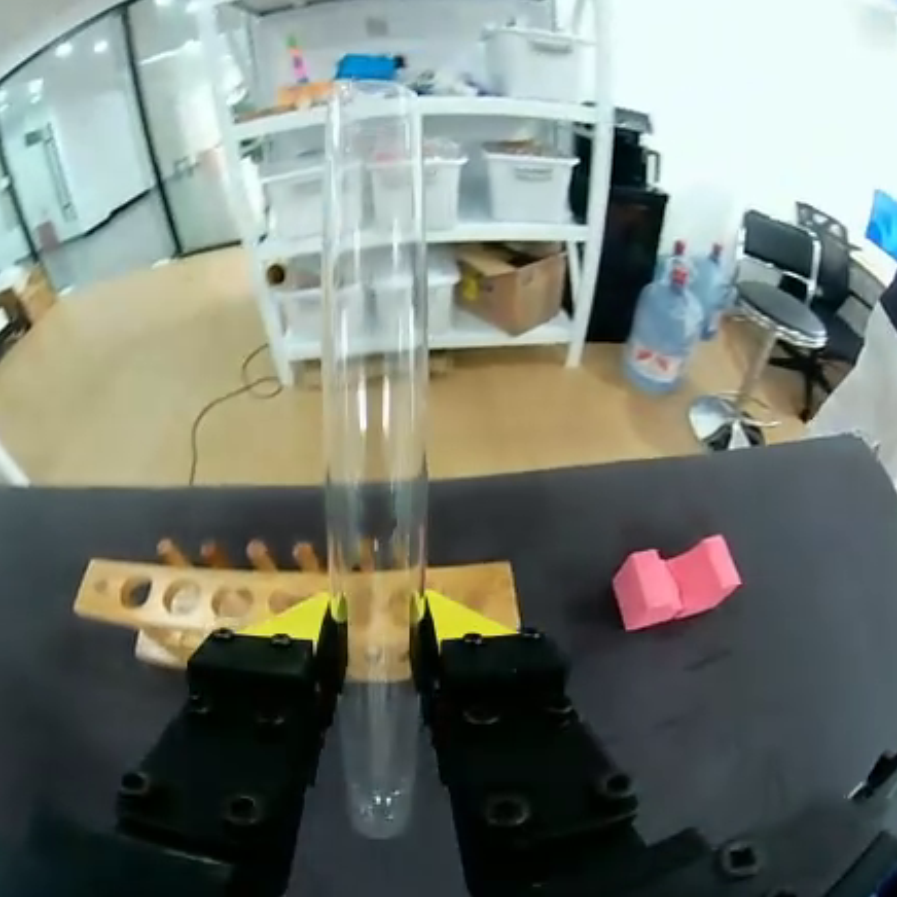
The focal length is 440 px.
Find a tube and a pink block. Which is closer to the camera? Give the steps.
Tube: pixel (373, 266), depth ~ 8.6 cm
Pink block: pixel (649, 597), depth ~ 21.8 cm
Compare the depths: 8.6 < 21.8
Closer to the camera: tube
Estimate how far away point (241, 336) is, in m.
2.014
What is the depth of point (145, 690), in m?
0.228
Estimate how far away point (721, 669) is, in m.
0.202
